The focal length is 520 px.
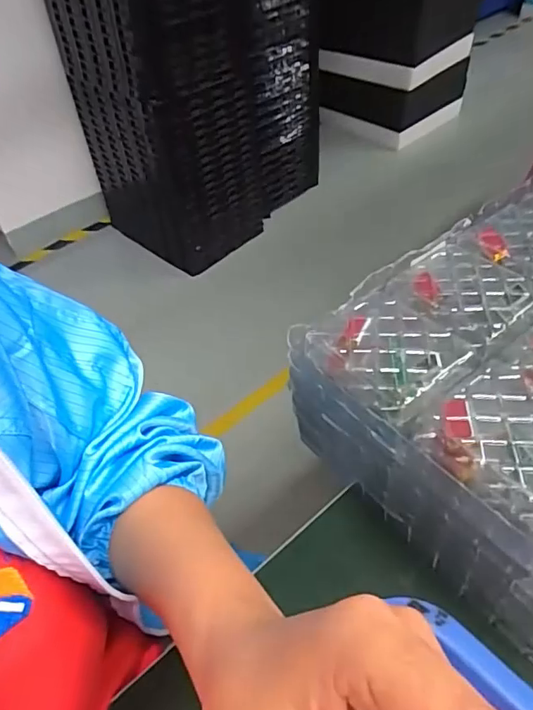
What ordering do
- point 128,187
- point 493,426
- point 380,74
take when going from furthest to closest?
1. point 380,74
2. point 128,187
3. point 493,426

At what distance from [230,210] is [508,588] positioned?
1542 mm

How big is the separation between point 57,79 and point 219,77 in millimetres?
561

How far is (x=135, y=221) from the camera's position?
179.2cm

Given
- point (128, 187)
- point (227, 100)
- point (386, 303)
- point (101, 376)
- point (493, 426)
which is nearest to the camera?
point (493, 426)

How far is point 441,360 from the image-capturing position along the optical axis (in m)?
0.31

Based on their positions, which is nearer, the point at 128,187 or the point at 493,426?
the point at 493,426

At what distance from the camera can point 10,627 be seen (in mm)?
199

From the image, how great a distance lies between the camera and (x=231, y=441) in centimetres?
128.1

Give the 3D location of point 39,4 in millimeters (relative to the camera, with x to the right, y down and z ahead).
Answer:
(-642, -990, 1446)

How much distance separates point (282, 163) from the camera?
185.0 cm

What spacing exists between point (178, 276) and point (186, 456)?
1520 millimetres

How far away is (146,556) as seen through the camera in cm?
26.2

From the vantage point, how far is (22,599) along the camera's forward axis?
203mm

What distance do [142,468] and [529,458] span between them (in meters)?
0.20

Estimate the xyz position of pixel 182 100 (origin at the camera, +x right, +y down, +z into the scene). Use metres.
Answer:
(-0.224, -0.674, 1.376)

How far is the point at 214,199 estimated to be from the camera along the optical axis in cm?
162.7

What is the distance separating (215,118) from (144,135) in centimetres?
20.3

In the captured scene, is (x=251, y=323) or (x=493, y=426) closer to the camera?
(x=493, y=426)

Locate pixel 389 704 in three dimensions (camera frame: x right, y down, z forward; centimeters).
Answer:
(2.9, 8.4, 12.8)

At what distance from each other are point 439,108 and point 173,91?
1.33 metres

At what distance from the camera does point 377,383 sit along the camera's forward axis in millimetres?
308
